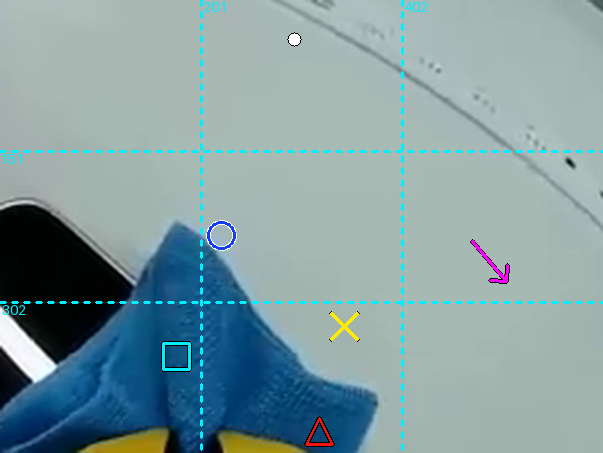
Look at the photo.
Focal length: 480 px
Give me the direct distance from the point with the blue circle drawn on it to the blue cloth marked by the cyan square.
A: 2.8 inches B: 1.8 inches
A
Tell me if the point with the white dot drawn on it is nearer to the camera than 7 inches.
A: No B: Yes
A
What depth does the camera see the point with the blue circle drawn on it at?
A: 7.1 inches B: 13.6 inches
A
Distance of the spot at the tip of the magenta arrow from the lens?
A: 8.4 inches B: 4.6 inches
A
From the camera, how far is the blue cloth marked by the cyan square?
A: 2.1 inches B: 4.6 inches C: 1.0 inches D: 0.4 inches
B
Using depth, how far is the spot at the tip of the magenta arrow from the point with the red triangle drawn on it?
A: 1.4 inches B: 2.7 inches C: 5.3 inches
C
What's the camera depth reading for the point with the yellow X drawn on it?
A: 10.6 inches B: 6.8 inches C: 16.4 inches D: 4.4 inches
B
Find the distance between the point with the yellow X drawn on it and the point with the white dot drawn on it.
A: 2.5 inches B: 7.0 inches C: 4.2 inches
B
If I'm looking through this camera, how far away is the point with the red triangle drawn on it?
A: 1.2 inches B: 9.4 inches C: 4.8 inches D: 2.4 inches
C
